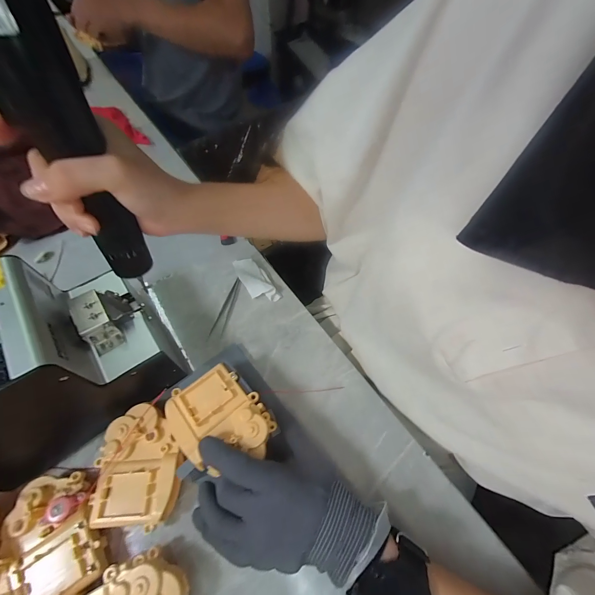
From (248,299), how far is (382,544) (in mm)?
285

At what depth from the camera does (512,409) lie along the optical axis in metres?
0.187

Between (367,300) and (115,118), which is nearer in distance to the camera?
(367,300)

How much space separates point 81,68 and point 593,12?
3.232 ft

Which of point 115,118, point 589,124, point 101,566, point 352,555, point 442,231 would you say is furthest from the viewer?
point 115,118

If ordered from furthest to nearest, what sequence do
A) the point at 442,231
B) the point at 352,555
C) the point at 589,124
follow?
the point at 352,555, the point at 442,231, the point at 589,124

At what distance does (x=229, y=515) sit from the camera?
0.744ft

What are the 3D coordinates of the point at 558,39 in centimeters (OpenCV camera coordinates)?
(11.4, -11.3, 12.8)

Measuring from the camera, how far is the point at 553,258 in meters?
0.129

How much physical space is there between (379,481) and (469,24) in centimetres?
34.9

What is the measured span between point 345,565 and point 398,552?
0.039 m

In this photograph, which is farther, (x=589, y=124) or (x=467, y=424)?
(x=467, y=424)

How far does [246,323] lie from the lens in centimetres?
37.9

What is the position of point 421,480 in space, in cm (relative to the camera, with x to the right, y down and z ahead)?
(12.3, 18.2, 29.0)

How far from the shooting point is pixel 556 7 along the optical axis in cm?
12.6

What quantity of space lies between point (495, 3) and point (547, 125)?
6.6cm

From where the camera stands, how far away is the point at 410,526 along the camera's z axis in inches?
10.54

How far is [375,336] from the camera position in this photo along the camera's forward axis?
0.293 meters

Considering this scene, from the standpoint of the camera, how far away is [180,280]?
16.33 inches

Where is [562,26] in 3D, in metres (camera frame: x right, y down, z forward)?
(0.115, -0.117, 0.126)

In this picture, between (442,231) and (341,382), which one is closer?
(442,231)

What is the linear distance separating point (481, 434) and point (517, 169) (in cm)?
17.9

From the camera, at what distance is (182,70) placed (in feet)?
2.650
